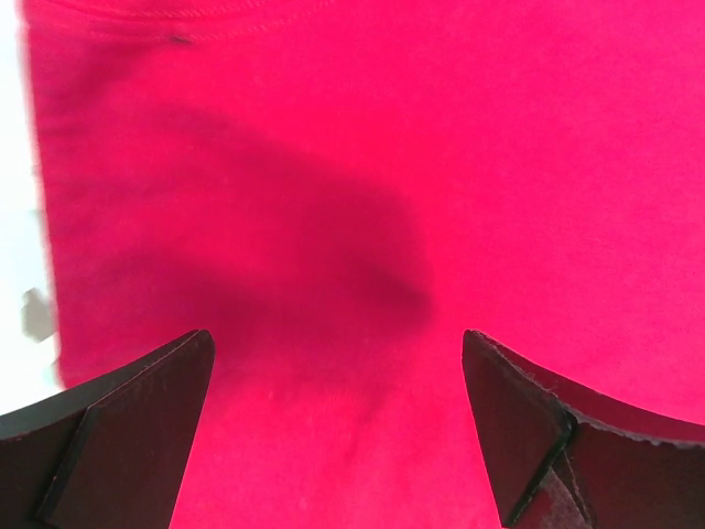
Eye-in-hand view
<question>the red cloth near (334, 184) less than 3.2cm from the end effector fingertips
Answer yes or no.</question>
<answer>no</answer>
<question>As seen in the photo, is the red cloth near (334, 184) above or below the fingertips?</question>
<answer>above</answer>
